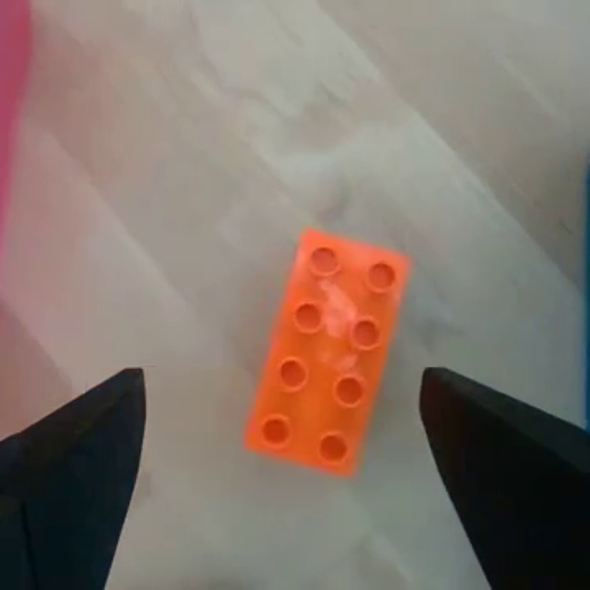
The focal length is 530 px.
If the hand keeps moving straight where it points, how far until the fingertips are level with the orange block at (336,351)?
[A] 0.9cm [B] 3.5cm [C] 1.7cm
[B]
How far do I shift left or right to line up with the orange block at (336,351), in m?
Right 0.018m
